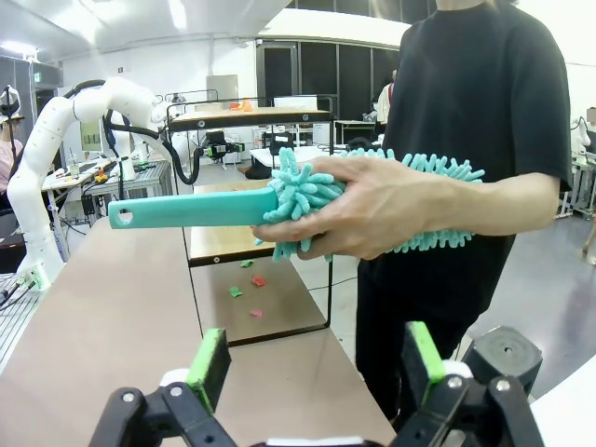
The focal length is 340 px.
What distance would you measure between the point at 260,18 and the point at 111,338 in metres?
5.588

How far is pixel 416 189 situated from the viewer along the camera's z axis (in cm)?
26.6

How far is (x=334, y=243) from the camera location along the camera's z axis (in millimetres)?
271

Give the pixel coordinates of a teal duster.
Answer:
[196,209]

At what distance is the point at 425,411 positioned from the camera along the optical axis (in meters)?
0.082

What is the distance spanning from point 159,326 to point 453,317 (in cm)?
54.2

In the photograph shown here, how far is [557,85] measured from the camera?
298 mm

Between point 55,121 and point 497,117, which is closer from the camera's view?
point 497,117

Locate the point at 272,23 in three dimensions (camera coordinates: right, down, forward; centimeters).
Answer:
(-42.6, -364.5, 512.2)

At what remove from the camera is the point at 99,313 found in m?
0.576

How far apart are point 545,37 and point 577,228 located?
3.836 meters

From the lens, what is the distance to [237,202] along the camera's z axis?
276 millimetres

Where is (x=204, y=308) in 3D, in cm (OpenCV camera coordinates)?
(-17.3, 14.5, 60.2)

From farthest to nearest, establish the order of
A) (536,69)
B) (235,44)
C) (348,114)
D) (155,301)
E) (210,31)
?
(348,114) > (235,44) > (210,31) > (155,301) > (536,69)

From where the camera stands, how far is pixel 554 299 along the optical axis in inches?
70.58

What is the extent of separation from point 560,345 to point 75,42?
21.017ft

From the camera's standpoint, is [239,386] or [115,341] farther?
[115,341]

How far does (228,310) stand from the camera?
1.953 feet
